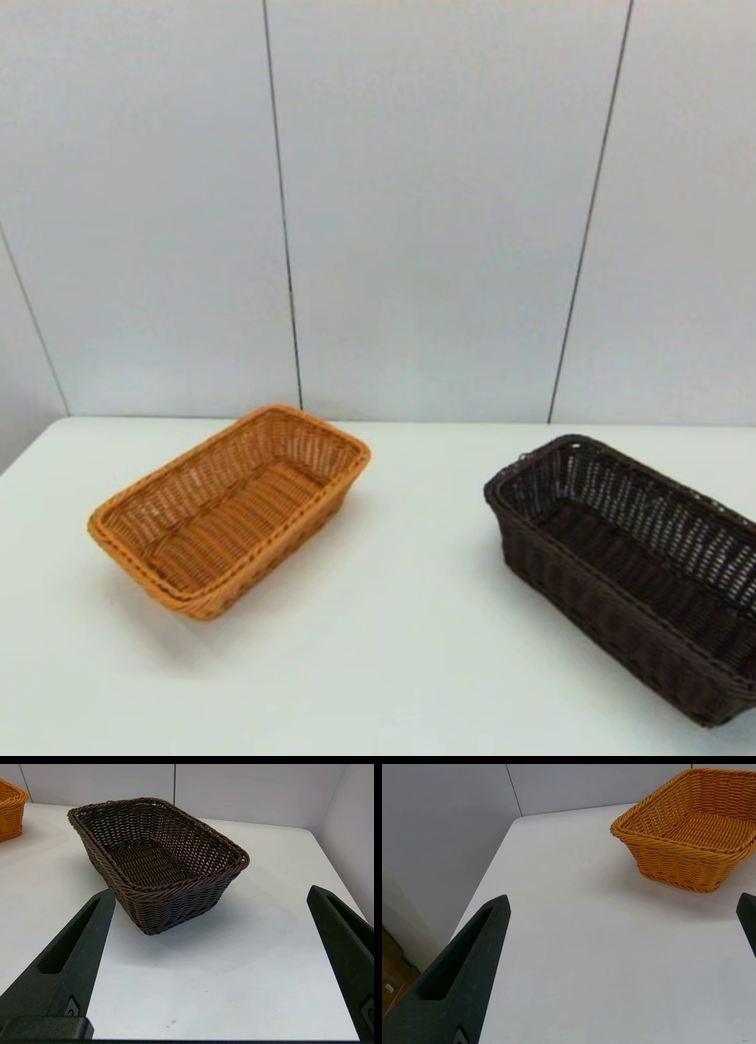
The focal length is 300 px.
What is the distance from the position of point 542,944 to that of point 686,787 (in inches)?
15.95

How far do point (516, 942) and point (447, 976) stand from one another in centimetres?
33.3

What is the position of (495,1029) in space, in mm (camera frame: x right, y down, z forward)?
(-77, 134, 327)

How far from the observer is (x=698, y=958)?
34.4 centimetres

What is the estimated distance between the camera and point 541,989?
355 millimetres

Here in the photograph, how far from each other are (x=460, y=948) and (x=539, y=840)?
0.54 metres

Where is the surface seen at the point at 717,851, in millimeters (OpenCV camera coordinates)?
(177, -63, 344)

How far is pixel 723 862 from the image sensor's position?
1.122 ft

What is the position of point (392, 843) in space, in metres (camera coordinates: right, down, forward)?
(-0.417, -0.144, 0.783)

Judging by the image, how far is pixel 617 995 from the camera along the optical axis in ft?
1.08

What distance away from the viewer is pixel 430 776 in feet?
2.20

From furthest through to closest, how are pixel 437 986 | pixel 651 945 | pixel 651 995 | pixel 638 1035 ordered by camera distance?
pixel 651 945
pixel 651 995
pixel 638 1035
pixel 437 986

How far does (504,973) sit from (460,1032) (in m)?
0.31

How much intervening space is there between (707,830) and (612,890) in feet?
0.75

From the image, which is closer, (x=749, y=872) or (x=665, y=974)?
(x=665, y=974)

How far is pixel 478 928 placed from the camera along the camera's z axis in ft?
0.34

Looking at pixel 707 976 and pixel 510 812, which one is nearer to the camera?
pixel 707 976

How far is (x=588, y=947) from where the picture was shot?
1.273 ft

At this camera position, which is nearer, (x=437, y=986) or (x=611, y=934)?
(x=437, y=986)

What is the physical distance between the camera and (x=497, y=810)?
71.2cm

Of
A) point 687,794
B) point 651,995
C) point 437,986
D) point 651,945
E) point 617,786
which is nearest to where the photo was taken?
point 437,986

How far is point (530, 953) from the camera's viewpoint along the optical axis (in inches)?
15.70

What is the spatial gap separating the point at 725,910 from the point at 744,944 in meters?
0.06
